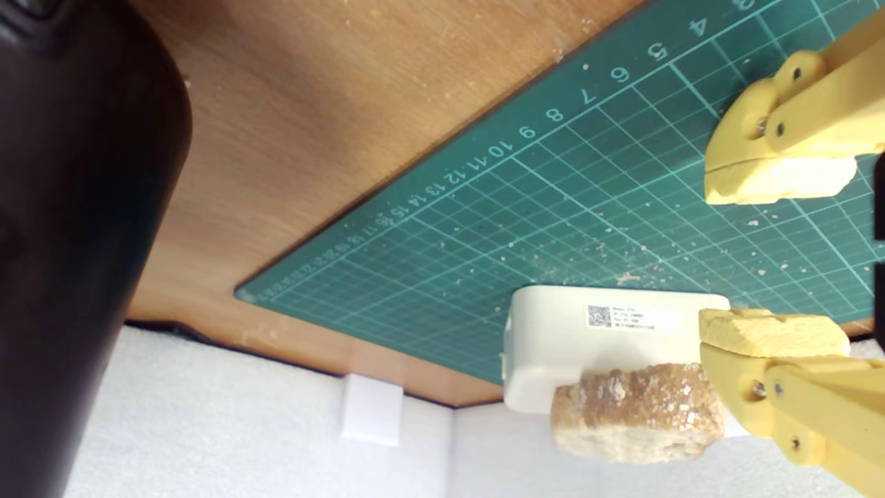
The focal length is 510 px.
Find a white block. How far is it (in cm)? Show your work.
Location: (373, 396)
Endpoints: (368, 441), (374, 380)
Span in pixels = sqrt((374 - 368)**2 + (441 - 380)**2) = 61 px
Physical span ~ 6.6 cm
Depth = focal length * physical span / span in pixels = 510 * 6.6 / 61 = 55.2 cm
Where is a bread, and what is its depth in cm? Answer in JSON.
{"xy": [644, 416], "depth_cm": 25.2}
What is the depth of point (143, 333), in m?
0.472
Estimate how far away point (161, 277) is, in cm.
39.0
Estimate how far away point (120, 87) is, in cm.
14.1
